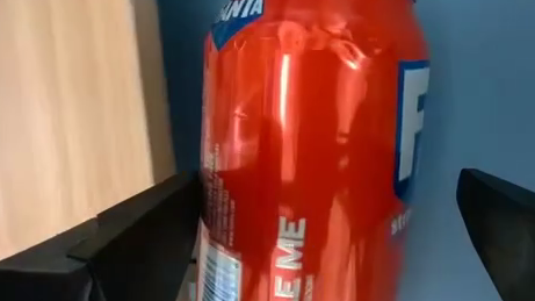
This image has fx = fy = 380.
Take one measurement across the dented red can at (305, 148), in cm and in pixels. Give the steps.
Real size ~ 5.1 cm
Edge pixels: (201, 146), (415, 151)
Size in the image = sqrt((415 - 201)**2 + (151 - 146)**2) = 214 px
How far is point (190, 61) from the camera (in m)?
0.147
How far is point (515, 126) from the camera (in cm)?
11.6
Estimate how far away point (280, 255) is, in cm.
8.2
